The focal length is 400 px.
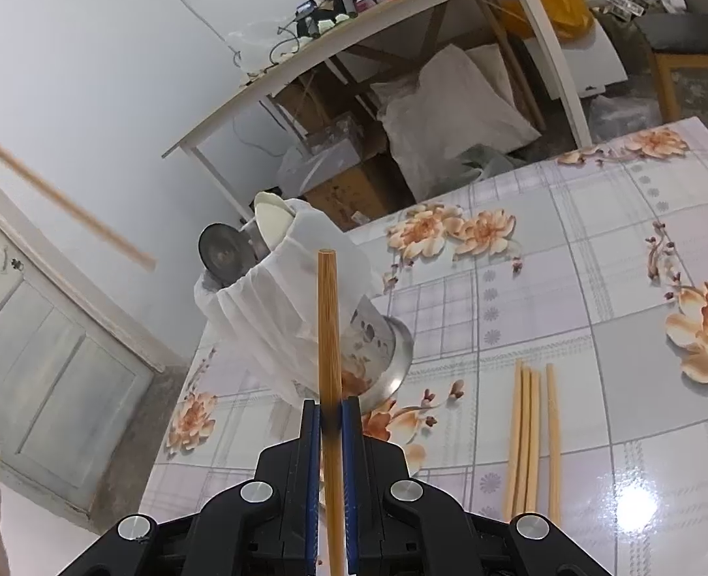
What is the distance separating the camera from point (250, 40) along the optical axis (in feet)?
3.979

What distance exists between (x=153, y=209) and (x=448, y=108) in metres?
1.299

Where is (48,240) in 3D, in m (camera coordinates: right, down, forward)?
(-1.166, -0.208, 1.209)

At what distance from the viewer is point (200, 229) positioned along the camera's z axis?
1.815 metres

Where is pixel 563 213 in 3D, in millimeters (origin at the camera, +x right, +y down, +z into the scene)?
(213, -78, 366)

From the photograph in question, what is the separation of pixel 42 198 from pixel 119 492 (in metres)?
1.217

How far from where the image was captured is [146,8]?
1.659 meters

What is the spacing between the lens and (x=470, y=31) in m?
1.479

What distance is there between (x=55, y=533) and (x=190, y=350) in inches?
40.49

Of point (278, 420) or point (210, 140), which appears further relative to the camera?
point (210, 140)

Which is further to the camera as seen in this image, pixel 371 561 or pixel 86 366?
pixel 86 366

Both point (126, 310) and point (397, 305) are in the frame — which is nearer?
point (397, 305)

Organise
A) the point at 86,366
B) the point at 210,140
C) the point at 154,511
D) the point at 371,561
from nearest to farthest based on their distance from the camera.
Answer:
the point at 371,561
the point at 154,511
the point at 86,366
the point at 210,140

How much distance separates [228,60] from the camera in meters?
2.119

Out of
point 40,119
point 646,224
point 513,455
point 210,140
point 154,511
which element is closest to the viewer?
point 513,455

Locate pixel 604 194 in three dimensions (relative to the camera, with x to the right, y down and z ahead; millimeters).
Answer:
(259, -101, 350)

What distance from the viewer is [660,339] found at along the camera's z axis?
225mm

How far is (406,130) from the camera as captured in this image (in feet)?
4.215

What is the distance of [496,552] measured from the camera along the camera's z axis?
62 millimetres

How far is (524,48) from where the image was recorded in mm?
1347

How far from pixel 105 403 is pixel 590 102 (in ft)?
7.976

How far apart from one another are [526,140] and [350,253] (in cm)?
130.5

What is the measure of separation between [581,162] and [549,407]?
11.98 inches
